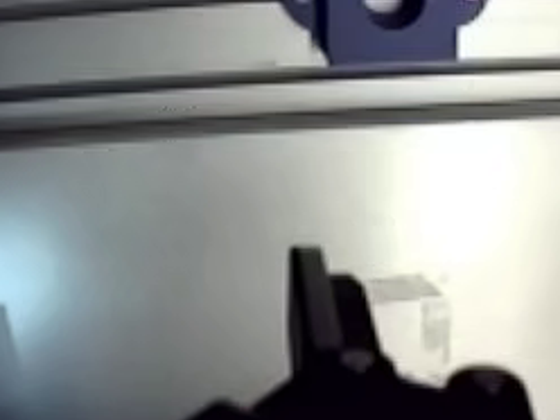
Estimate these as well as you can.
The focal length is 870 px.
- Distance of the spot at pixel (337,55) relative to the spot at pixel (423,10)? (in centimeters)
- I'd say 5.4 cm.
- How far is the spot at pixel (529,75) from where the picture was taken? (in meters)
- Maybe 0.515 m.
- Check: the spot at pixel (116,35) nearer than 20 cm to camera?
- no
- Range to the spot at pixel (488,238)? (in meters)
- 0.554 m from the camera.
